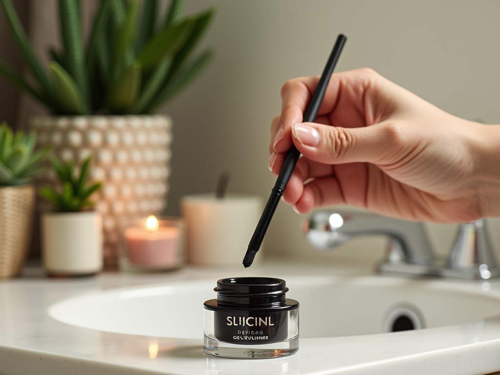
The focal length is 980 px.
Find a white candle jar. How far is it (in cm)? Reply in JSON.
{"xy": [220, 227], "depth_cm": 84.7}
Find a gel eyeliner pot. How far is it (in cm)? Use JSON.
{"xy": [251, 319], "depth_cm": 52.4}
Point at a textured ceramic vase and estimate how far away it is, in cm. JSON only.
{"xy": [115, 165], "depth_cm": 84.4}
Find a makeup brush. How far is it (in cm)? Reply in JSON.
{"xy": [291, 156], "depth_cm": 59.3}
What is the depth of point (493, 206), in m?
0.657
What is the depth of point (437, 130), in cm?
60.7
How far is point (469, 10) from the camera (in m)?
0.794
